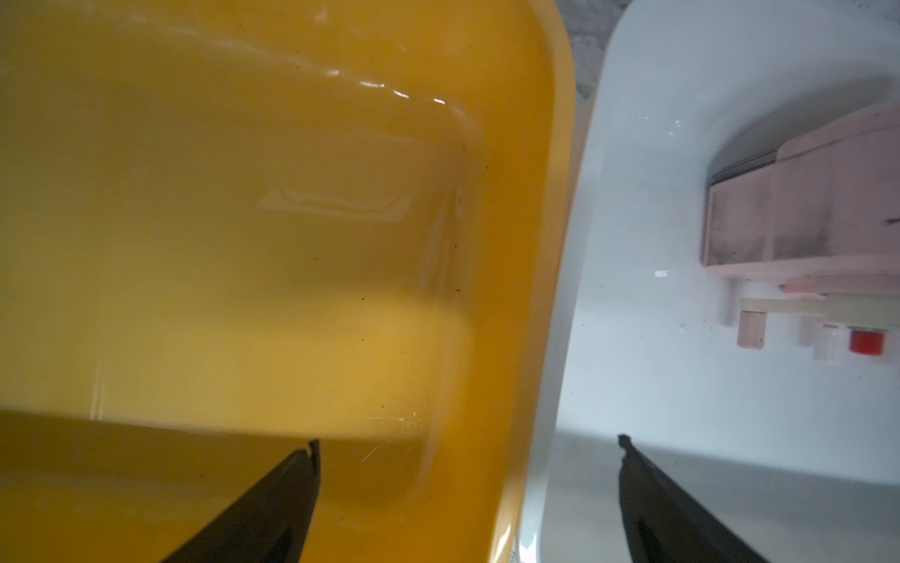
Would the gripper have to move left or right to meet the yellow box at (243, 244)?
left
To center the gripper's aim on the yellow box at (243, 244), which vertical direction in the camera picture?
Up.
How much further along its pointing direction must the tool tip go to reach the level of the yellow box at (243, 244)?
About 0.082 m, forward only.
